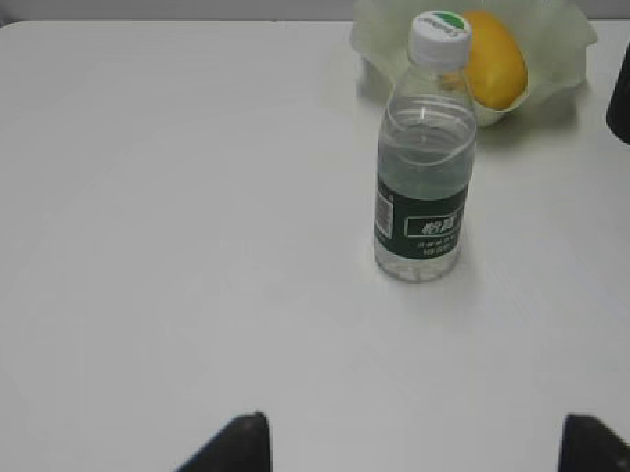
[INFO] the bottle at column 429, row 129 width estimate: 53 mm.
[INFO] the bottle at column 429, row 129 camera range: 377 mm.
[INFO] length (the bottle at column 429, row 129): 171 mm.
